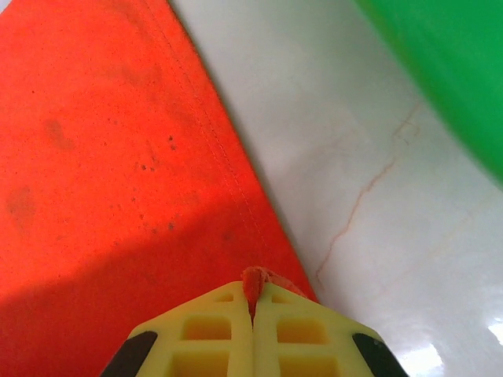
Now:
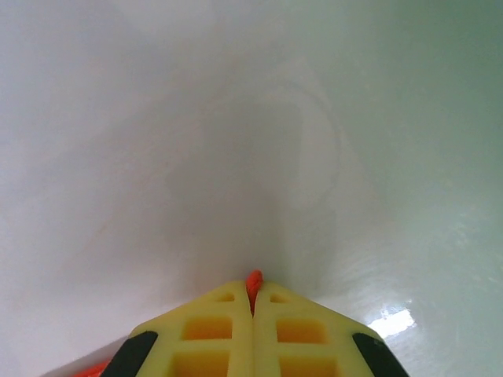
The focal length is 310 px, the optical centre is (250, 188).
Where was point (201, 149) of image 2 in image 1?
out of view
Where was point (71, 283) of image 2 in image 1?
[68, 61]
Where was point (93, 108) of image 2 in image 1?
out of view
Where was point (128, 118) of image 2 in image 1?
out of view
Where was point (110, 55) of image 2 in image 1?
out of view
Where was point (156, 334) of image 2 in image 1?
on the gripper
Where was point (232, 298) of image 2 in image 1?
on the gripper
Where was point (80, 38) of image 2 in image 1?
out of view
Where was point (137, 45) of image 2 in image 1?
out of view
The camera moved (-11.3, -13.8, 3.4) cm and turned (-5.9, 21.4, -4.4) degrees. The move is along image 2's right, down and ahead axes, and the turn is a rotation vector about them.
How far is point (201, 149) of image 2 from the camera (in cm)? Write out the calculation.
Match in image 1: out of view, so can't triangulate
Estimated depth ≈ 9.0 cm
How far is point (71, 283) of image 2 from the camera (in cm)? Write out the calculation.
Match in image 1: (68, 61)
Lens distortion: small
With the camera's turn undone = (68, 61) rotated by (5.9, -21.4, 4.4) degrees = (-148, -66)
Shift in y = -66 - 283 = -349 px
Pixels from centre = -66 - 188 = -254 px
Depth = (focal length · move down - pixels from centre · move ahead) / shift = (310 · (-13.8) - (-254) · 3.4) / (-349) = (-4278 - (-863.6)) / (-349) = -3414.4 / (-349) = 9.8 cm
